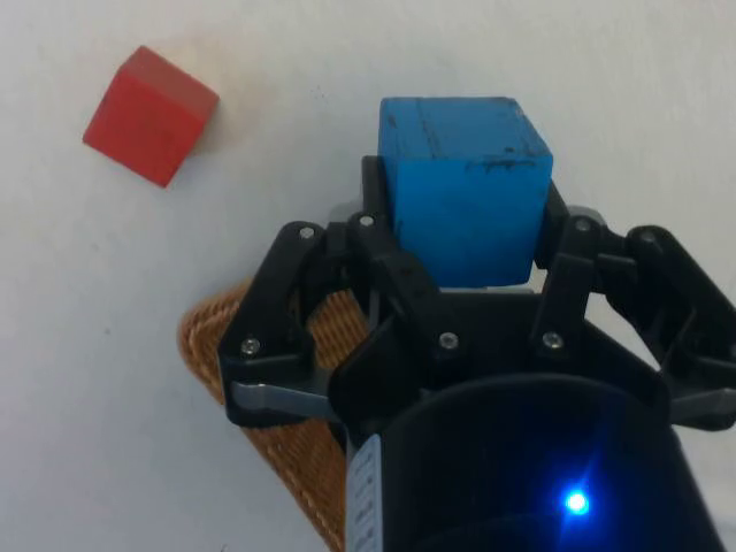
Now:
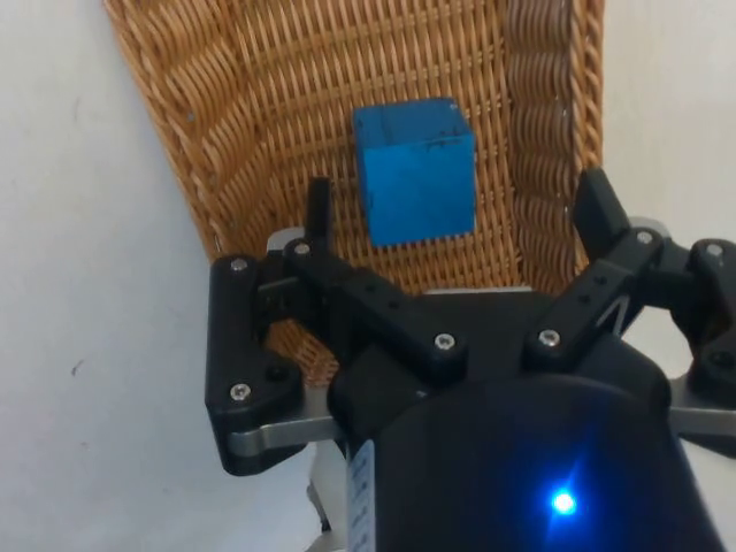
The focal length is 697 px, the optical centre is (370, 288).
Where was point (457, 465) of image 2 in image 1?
on the gripper
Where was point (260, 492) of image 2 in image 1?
out of view
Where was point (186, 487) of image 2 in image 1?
out of view
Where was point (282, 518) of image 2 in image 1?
out of view
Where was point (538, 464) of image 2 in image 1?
on the gripper
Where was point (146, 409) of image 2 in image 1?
out of view
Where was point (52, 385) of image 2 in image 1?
out of view
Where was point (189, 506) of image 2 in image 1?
out of view
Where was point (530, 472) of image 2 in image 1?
on the gripper
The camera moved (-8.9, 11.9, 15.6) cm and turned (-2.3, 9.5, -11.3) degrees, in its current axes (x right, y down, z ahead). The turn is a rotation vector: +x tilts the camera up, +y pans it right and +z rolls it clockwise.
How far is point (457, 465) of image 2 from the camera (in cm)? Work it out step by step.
Match in image 1: it moves with the camera, so can't triangulate
Depth ≈ 11.0 cm
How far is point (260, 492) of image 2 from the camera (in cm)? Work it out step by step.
Match in image 1: out of view, so can't triangulate
Depth ≈ 52.3 cm
